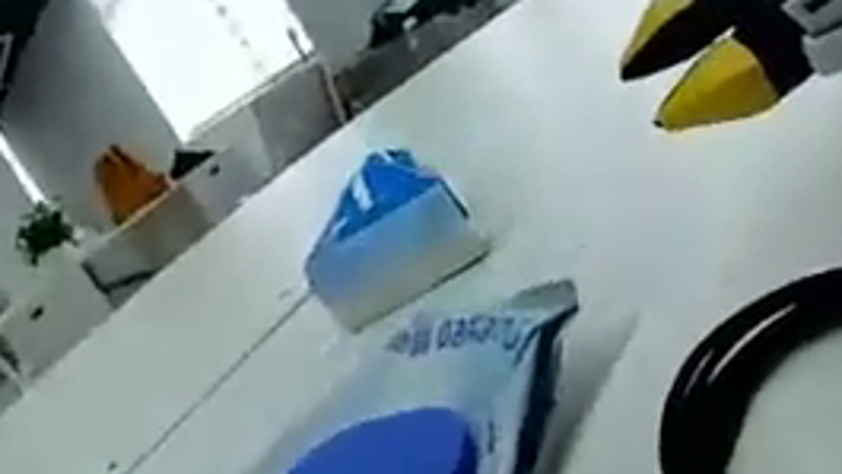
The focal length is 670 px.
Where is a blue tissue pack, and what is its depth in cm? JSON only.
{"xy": [395, 233], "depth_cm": 39.7}
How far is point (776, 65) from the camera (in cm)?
21.3
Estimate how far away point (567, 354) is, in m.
0.272
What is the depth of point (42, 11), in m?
4.415
